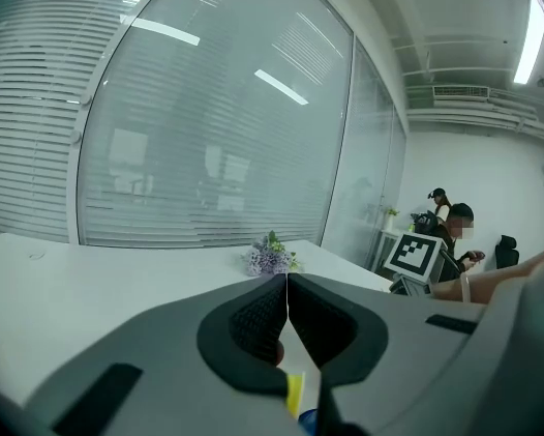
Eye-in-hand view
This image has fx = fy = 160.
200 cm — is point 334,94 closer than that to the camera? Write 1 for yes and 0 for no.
1

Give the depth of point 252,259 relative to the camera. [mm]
~419 mm

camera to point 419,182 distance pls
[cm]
~196.9 cm

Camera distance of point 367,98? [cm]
~91.7 cm

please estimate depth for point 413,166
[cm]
~202.6 cm

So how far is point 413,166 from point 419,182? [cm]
~31.9 cm

